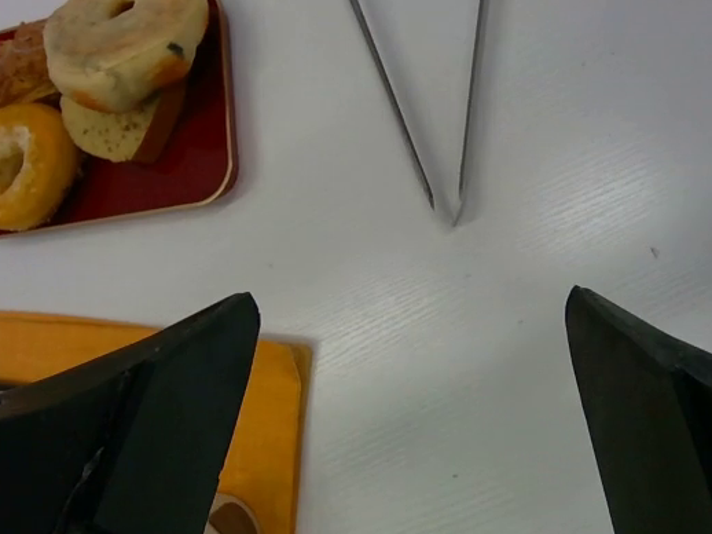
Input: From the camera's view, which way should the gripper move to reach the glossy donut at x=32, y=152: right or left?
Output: left
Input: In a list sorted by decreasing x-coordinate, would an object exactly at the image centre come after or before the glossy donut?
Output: before
